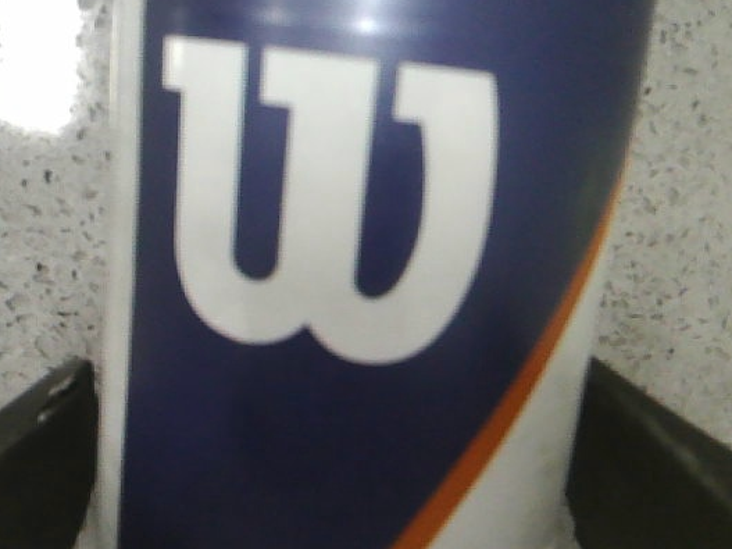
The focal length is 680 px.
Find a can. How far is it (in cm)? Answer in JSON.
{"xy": [374, 104], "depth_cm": 6.5}
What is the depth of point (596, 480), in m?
0.100
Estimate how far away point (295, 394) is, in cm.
7.2
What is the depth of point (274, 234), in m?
0.069
